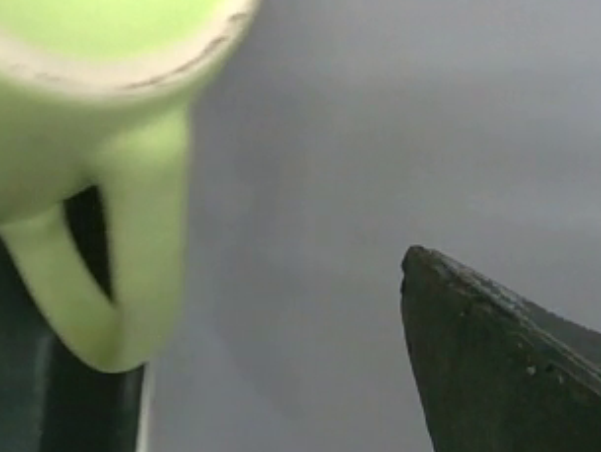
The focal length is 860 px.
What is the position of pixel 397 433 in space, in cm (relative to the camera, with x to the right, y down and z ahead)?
(1.9, 4.3, 18.9)

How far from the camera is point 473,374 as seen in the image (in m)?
0.113

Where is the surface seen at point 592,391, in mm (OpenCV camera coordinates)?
(26, 15, 86)

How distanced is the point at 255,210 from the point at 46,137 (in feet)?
0.403

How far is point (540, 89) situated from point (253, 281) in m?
0.098

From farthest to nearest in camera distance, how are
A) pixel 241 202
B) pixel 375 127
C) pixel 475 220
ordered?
pixel 241 202 → pixel 375 127 → pixel 475 220

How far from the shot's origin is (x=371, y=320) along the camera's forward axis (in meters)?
0.196

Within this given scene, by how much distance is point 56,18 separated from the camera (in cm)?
10.1

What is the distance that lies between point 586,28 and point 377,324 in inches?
2.95

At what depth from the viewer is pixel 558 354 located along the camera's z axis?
95 mm

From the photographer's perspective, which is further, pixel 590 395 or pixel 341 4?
pixel 341 4

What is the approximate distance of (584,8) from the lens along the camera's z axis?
15.7 centimetres

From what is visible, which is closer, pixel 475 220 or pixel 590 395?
pixel 590 395

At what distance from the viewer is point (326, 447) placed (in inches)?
8.13

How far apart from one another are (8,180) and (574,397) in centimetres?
8.5

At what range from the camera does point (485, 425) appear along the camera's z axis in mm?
110

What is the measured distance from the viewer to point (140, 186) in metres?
0.126

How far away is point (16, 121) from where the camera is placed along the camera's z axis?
0.353 ft

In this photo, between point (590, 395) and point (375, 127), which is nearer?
point (590, 395)

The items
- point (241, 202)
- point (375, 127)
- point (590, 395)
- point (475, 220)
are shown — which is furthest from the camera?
point (241, 202)

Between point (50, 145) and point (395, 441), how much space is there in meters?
0.107

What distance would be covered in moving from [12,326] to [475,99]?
116 millimetres

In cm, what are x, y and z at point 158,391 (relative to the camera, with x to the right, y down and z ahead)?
(-4.3, 5.0, 25.8)
